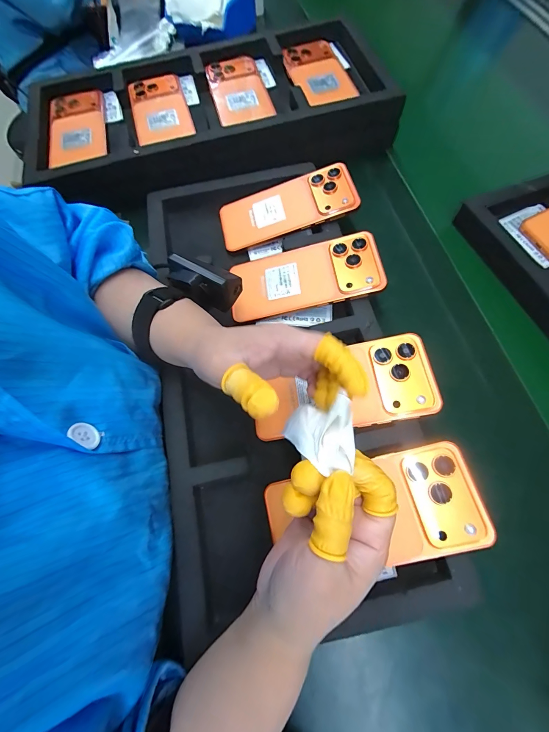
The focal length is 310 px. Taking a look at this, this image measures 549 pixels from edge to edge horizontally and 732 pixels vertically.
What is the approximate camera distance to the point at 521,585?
251mm

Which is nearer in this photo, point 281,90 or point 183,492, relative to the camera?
point 183,492

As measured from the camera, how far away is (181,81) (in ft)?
1.490

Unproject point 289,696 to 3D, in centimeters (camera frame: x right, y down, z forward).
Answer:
(0.8, 18.1, 16.9)

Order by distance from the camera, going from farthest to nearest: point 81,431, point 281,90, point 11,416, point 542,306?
point 281,90 > point 542,306 > point 81,431 > point 11,416

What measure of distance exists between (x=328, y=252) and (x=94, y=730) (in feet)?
1.244

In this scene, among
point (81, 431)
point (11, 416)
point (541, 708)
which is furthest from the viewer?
point (541, 708)

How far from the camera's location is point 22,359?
18.5 cm

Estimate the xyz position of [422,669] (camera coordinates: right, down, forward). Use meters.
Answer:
(0.109, 0.223, 0.226)

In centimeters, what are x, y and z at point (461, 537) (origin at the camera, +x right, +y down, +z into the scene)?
(13.7, 12.6, 22.5)

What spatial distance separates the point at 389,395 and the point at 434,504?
0.090 meters

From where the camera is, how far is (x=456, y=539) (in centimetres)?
22.6

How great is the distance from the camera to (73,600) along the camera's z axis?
16.2cm

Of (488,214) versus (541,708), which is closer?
(541,708)

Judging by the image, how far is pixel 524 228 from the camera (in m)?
0.380

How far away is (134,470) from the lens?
223 millimetres

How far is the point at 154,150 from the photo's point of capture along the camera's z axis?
0.384 metres

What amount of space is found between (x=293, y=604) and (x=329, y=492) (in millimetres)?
56

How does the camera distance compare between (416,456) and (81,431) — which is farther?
(416,456)

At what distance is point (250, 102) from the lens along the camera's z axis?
424 millimetres

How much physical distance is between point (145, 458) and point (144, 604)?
92mm

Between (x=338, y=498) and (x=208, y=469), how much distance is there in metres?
0.143

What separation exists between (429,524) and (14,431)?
27.8 centimetres
